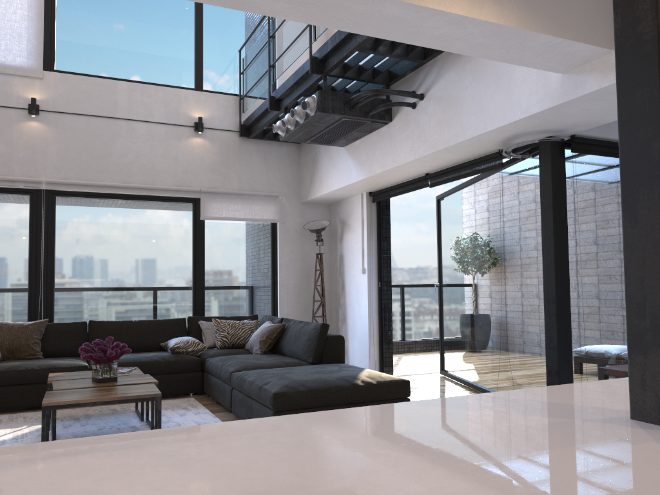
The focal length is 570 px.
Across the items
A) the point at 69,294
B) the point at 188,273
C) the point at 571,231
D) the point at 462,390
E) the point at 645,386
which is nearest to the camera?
the point at 645,386

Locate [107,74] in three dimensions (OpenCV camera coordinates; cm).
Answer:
(-246, -201, 633)

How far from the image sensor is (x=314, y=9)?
2.55 meters

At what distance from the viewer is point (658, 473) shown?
2.66 ft

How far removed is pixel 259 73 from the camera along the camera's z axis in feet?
20.6

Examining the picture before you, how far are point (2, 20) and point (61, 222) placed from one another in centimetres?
213

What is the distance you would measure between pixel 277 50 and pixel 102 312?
333 cm

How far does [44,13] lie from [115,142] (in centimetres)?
151

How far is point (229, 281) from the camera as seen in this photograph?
6786mm

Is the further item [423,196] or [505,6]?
[423,196]

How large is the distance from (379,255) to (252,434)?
5.39 metres

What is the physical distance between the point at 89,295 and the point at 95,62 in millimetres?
2559

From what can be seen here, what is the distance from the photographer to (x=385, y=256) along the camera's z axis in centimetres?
646

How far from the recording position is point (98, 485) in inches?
31.1

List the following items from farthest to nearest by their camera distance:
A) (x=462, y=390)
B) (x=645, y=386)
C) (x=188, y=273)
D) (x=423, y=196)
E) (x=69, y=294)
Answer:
1. (x=423, y=196)
2. (x=188, y=273)
3. (x=69, y=294)
4. (x=462, y=390)
5. (x=645, y=386)

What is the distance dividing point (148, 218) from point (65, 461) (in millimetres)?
5819

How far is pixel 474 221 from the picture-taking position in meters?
5.57

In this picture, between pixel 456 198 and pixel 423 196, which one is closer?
pixel 456 198

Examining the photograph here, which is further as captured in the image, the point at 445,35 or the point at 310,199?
the point at 310,199

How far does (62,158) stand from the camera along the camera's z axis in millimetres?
6032

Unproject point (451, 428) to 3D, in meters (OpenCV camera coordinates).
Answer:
(0.23, 0.33, 1.09)

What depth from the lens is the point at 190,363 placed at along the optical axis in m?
5.26

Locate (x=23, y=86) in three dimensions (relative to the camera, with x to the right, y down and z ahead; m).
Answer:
(-3.17, -1.76, 5.91)
